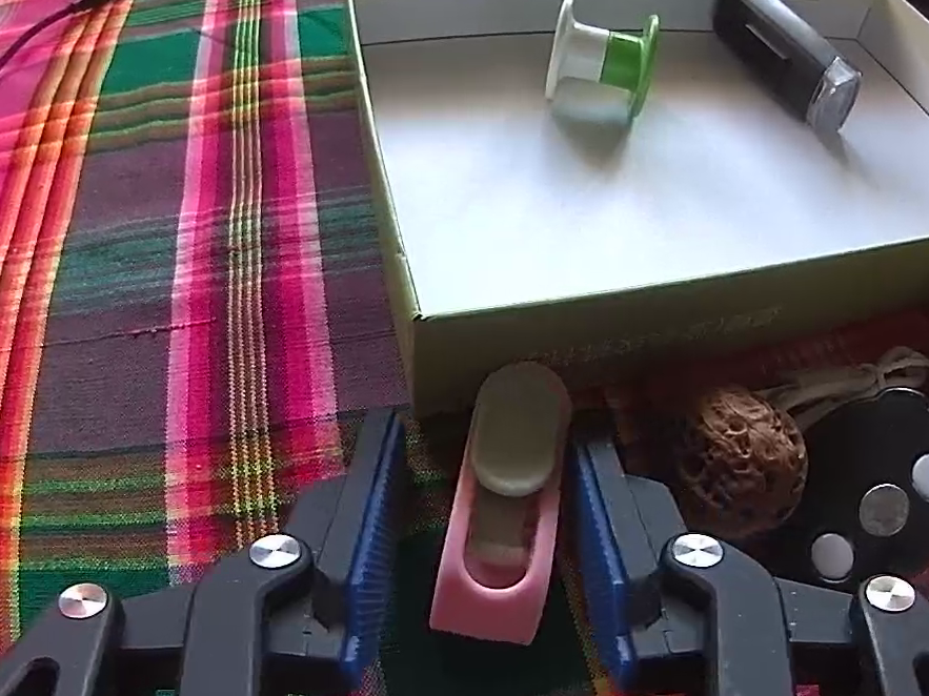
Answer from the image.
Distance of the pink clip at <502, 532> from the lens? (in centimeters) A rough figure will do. 10 centimeters
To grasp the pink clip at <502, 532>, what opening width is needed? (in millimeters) 17 millimeters
